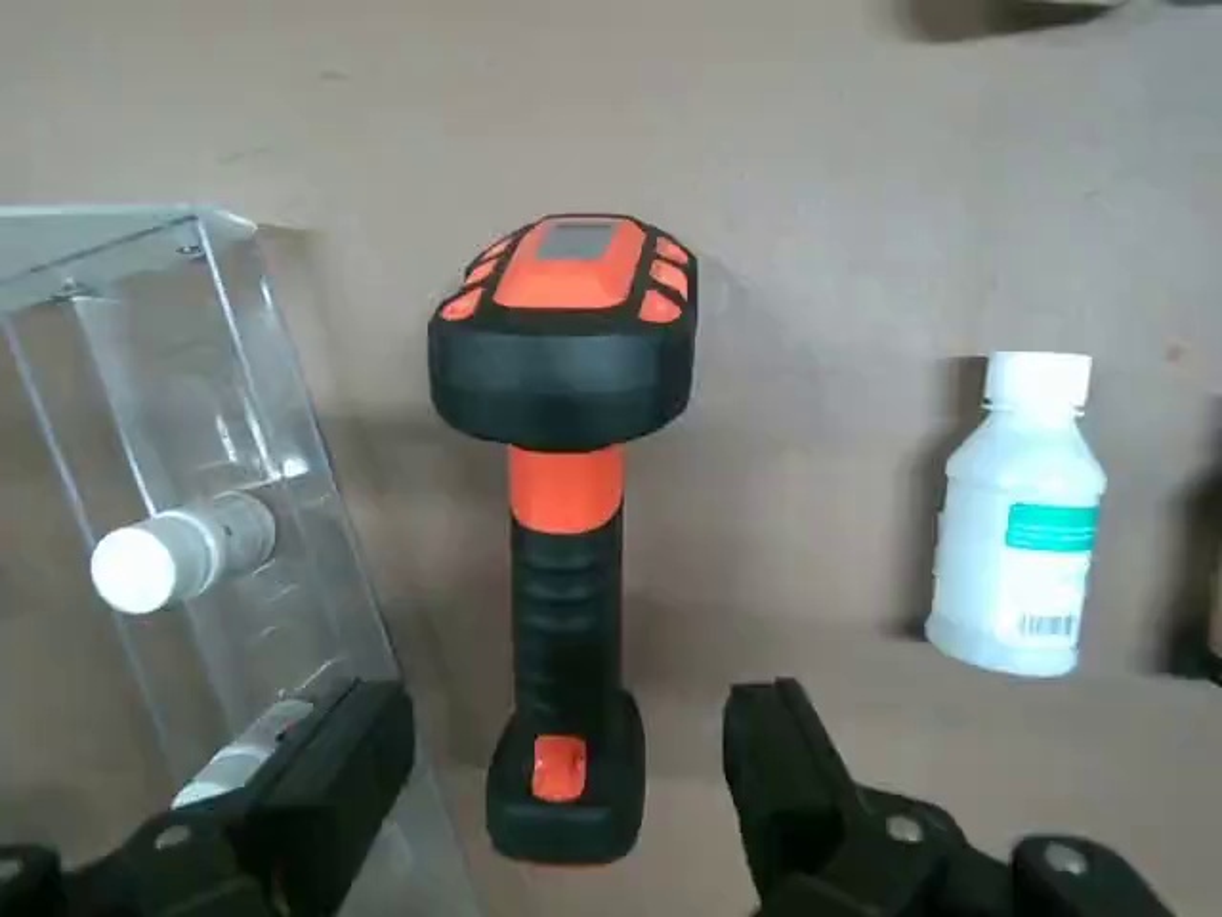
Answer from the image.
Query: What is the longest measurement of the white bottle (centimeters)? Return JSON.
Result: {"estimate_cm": 9.8}
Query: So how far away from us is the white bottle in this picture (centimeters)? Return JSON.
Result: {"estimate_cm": 22.3}
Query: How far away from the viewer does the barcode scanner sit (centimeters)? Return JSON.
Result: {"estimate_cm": 19.1}
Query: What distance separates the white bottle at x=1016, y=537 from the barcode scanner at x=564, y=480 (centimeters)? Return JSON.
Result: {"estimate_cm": 14.0}
